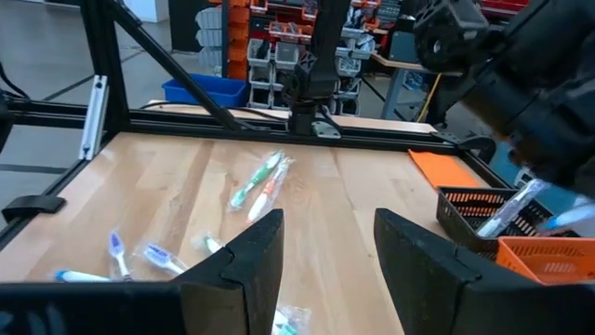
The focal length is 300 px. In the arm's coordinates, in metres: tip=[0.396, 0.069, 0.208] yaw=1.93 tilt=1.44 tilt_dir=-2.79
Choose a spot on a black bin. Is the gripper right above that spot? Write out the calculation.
Black bin: at (468, 205)
Spot straight below the gripper: below the picture
Error right in the picture ≈ 0.269 m
Error up in the picture ≈ 0.298 m
Picture right, in the arm's axes = (cos(yaw), sin(yaw)) = (cos(1.93), sin(1.93)) = (-0.352, 0.936)
Picture up, in the arm's axes = (-sin(yaw), cos(yaw)) = (-0.936, -0.352)
Move = error right * picture right + error up * picture up = 0.269 * (-0.352, 0.936) + 0.298 * (-0.936, -0.352) = (-0.374, 0.147) m
New position = tip + move = (0.396, 0.069) + (-0.374, 0.147) = (0.022, 0.216) m
Distance to move = sqrt((-0.374)^2 + 0.147^2) = 0.402 m
Lined up (within 0.02 m)? 0.402 >= 0.02, so no
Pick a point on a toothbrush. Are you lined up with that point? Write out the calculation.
Toothbrush: at (116, 245)
Spot straight below the gripper: below the picture
Error right in the picture ≈ -0.199 m
Error up in the picture ≈ 0.166 m
Picture right, in the arm's axes = (cos(yaw), sin(yaw)) = (cos(1.93), sin(1.93)) = (-0.352, 0.936)
Picture up, in the arm's axes = (-sin(yaw), cos(yaw)) = (-0.936, -0.352)
Move = error right * picture right + error up * picture up = -0.199 * (-0.352, 0.936) + 0.166 * (-0.936, -0.352) = (-0.085, -0.245) m
New position = tip + move = (0.396, 0.069) + (-0.085, -0.245) = (0.311, -0.176) m
Distance to move = sqrt((-0.085)^2 + (-0.245)^2) = 0.259 m
Lined up (within 0.02 m)? 0.259 >= 0.02, so no
